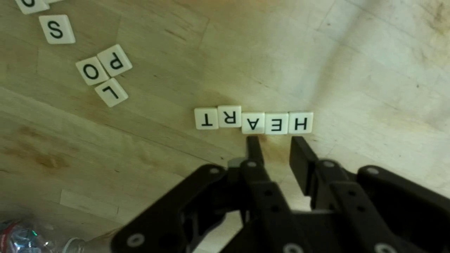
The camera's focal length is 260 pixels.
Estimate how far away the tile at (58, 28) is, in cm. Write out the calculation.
Actual size ≈ 2.0 cm
Edges: (43, 30), (72, 28)
Size in the image = √((72 - 43)² + (30 - 28)²) = 29 px
Depth = focal length × actual size / size in the image = 260 × 2.0 / 29 = 17.9 cm
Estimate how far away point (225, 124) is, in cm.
21.4
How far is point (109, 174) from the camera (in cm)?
24.9
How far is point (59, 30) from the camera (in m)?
0.179
